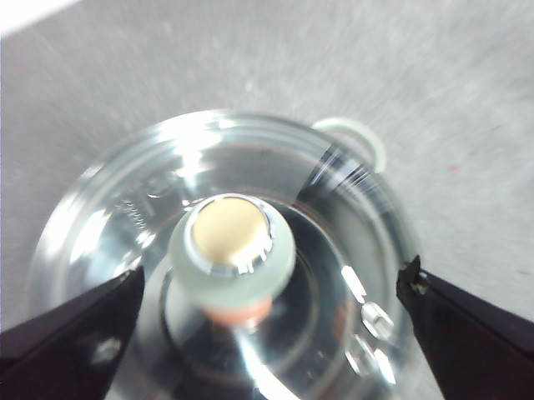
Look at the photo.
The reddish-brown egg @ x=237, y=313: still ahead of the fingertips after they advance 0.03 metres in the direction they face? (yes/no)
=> yes
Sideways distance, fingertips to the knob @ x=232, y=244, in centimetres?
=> 2.1 centimetres left, approximately.
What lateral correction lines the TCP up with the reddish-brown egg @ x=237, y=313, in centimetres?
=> Close to 2.0 centimetres left.
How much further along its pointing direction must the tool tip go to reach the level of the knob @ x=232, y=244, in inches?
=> Approx. 2.2 inches.
